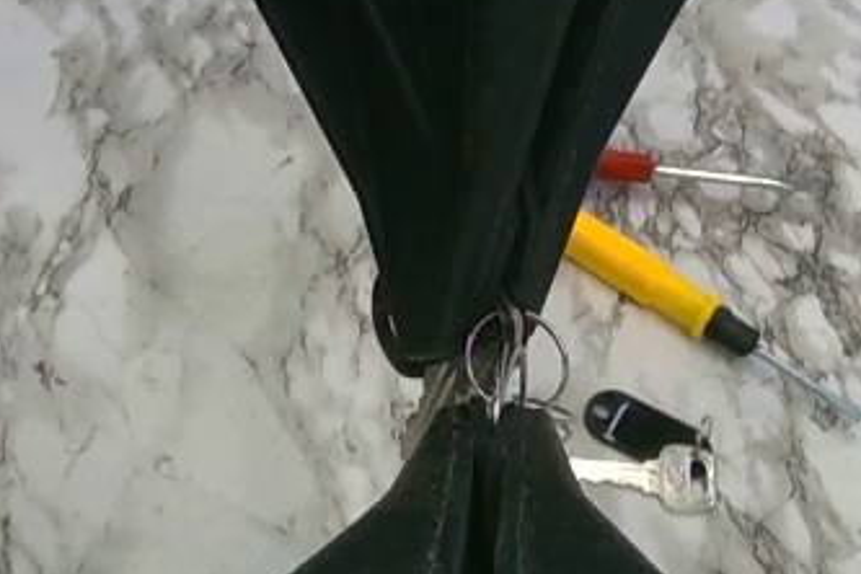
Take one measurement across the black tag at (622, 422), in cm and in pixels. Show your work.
True size ~ 3.3 cm
Edges: (586, 404), (667, 445)
Apparent size = sqrt((667 - 586)**2 + (445 - 404)**2) = 91 px
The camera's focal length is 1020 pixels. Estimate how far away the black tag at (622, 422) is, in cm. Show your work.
Depth = focal length * true size / apparent size = 1020 * 3.3 / 91 = 37.0 cm
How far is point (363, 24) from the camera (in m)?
0.16
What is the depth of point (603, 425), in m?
0.37
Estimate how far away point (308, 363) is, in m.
0.37
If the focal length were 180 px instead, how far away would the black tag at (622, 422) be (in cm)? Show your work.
Depth = focal length * true size / apparent size = 180 * 3.3 / 91 = 6.5 cm
